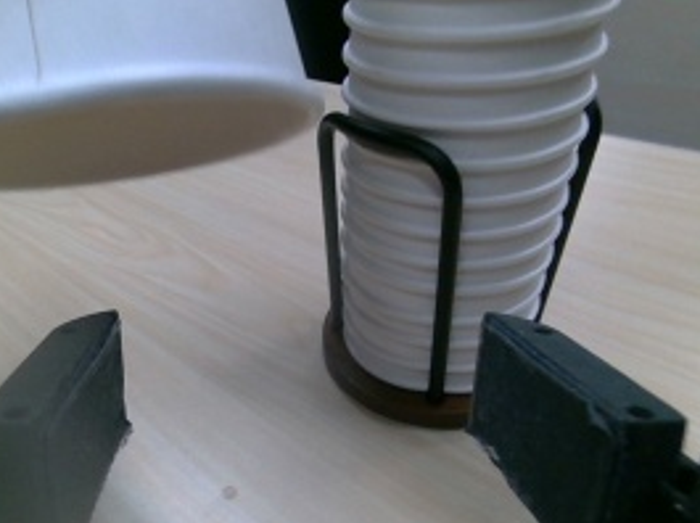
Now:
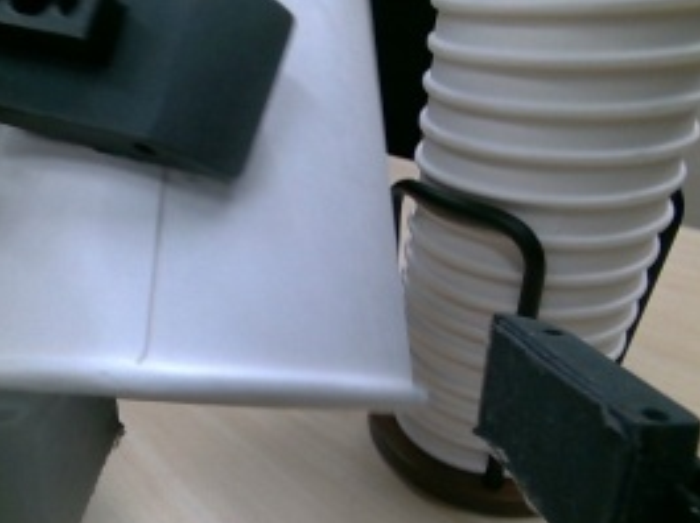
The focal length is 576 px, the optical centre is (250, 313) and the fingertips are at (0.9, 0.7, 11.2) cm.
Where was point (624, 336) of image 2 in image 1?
[552, 249]
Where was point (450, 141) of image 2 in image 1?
[370, 72]
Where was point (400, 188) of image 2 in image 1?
[329, 122]
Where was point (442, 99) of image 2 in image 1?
[359, 29]
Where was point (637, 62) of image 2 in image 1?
out of view
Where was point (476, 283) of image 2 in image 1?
[402, 210]
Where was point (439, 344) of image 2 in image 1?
[380, 274]
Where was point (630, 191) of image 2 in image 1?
[540, 110]
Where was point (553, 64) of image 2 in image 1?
out of view
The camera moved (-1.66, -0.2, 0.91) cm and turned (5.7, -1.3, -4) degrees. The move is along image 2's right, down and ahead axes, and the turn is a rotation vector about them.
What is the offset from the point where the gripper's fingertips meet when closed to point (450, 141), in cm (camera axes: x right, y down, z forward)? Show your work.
Match in image 1: (370, 72)
Lens distortion: small
Without the rotation = (370, 72) rotated by (-5.7, 1.3, 4) degrees = (393, 145)
Shift in x = 393 − 450 = -57 px
Pixels from centre = 393 − 250 = 143 px
Depth = (focal length × move right − pixels from centre × move ahead) / shift = (576 × (-1.66) − 143 × 0.91) / (-57) = (-956.16 − 130.13) / (-57) = -1086.29 / (-57) = 19.1 cm
Right of the camera = (x − centre x) × depth / focal length = (450 − 250) × 19.1 / 576 = 6.6 cm
Down from the camera = (y − centre y) × depth / focal length = (141 − 313) × 19.1 / 576 = -5.7 cm
Offset = (right, down, depth) − fingertips = (6.6, -5.7, 19.1) − (0.9, 0.7, 11.2) = (5.7, -6.4, 7.9) cm
Would closing now pinch that exact spot? no
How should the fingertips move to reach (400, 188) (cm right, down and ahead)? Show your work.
Match in image 1: (329, 122)
Lens distortion: small
Without the rotation = (329, 122) rotated by (-5.7, 1.3, 4) degrees = (351, 189)
Shift in x = 351 − 400 = -49 px
Pixels from centre = 351 − 250 = 101 px
Depth = (focal length × move right − pixels from centre × move ahead) / shift = (576 × (-1.66) − 101 × 0.91) / (-49) = (-956.16 − 91.91) / (-49) = -1048.07 / (-49) = 21.4 cm
Right of the camera = (x − centre x) × depth / focal length = (400 − 250) × 21.4 / 576 = 5.6 cm
Down from the camera = (y − centre y) × depth / focal length = (188 − 313) × 21.4 / 576 = -4.6 cm
Offset = (right, down, depth) − fingertips = (5.6, -4.6, 21.4) − (0.9, 0.7, 11.2) = (4.7, -5.3, 10.2) cm
Would closing now pinch that exact spot? no
